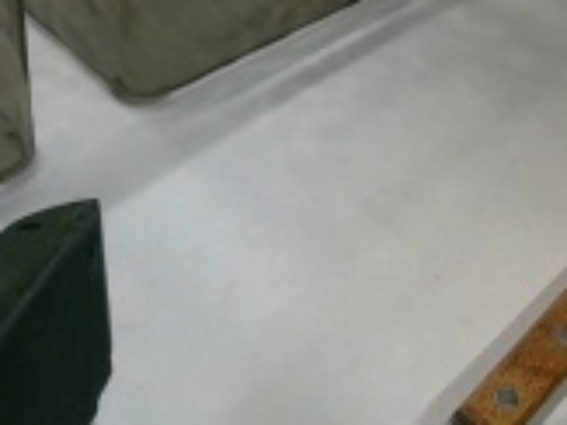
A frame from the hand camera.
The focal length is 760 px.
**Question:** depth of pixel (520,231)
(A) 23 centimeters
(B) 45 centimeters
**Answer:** (A) 23 centimeters

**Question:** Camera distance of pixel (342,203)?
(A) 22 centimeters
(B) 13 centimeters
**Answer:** (A) 22 centimeters

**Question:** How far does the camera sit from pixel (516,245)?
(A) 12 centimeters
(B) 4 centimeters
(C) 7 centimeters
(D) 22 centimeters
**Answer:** (D) 22 centimeters

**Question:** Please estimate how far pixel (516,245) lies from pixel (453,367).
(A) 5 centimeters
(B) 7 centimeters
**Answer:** (A) 5 centimeters

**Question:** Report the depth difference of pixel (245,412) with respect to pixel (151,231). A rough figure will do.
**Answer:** -3 centimeters

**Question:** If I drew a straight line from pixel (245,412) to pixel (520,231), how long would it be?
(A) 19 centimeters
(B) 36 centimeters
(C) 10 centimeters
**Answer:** (C) 10 centimeters

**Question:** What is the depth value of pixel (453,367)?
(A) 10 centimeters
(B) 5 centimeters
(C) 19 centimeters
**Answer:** (C) 19 centimeters

